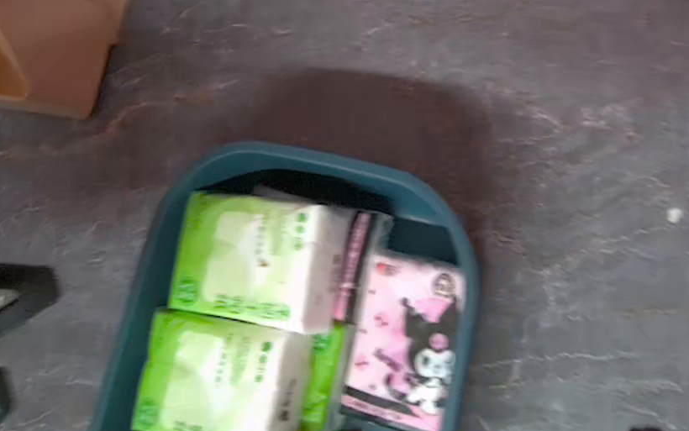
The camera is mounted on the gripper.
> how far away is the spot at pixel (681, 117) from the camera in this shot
Maybe 9.9 in.
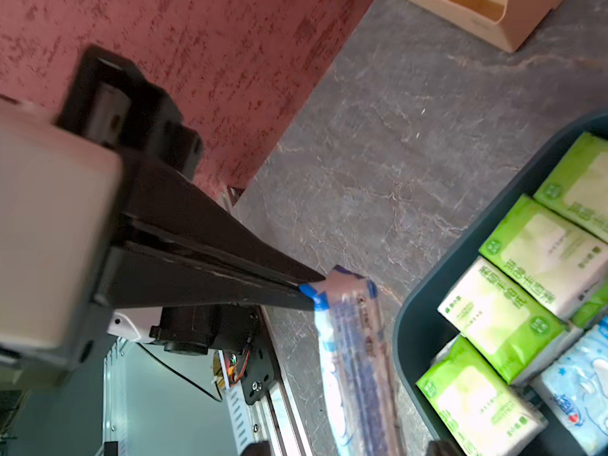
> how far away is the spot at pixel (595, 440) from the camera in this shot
Maybe 8.1 in.
